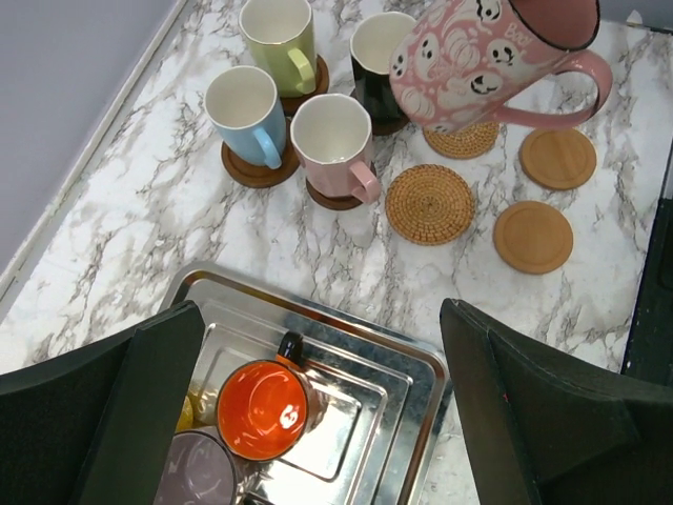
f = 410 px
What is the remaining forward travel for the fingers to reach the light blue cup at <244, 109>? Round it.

Approx. 38cm.

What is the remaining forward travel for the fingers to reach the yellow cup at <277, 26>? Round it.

Approx. 44cm.

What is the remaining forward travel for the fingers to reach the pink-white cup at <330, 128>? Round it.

Approx. 32cm.

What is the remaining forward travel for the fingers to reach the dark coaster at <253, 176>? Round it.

Approx. 34cm.

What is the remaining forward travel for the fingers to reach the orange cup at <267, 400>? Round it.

Approx. 8cm.

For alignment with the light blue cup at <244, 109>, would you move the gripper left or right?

The answer is left.

